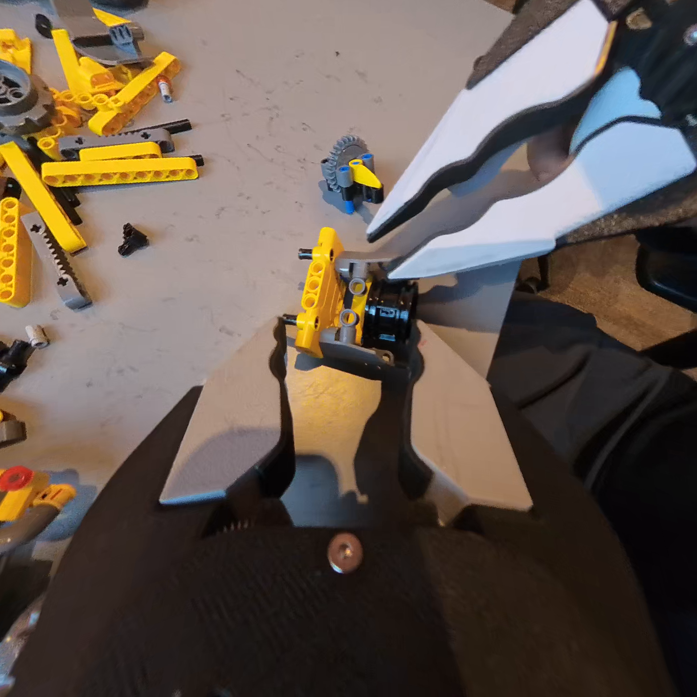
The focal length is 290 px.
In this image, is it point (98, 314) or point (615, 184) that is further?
point (98, 314)

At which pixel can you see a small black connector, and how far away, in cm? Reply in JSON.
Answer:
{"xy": [132, 239], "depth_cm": 14.7}

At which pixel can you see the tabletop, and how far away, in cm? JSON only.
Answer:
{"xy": [264, 75], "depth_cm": 19.5}

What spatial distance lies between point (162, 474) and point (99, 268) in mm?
137

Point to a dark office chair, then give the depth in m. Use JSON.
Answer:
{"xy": [664, 271], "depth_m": 0.252}

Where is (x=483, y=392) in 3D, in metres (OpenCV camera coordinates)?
(0.041, 0.013, 0.089)

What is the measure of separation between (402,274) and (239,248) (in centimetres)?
9.3

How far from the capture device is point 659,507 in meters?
0.184

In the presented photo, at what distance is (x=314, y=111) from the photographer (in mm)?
193

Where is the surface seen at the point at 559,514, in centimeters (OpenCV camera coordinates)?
(4.3, 3.4, 5.9)

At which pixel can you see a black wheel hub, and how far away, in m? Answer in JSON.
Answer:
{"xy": [391, 314], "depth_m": 0.132}

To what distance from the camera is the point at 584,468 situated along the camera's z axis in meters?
0.236

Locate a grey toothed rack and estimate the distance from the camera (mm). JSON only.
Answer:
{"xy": [56, 260], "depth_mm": 139}

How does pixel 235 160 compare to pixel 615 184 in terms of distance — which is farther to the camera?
pixel 235 160

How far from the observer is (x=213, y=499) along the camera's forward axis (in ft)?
0.202

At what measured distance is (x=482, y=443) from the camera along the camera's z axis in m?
0.074

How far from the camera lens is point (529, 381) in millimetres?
269

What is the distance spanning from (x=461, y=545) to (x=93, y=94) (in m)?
0.260

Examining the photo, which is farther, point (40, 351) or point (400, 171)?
point (400, 171)

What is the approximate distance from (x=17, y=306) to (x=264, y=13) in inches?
9.81

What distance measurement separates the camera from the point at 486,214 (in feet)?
0.365

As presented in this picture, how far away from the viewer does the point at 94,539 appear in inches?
2.16
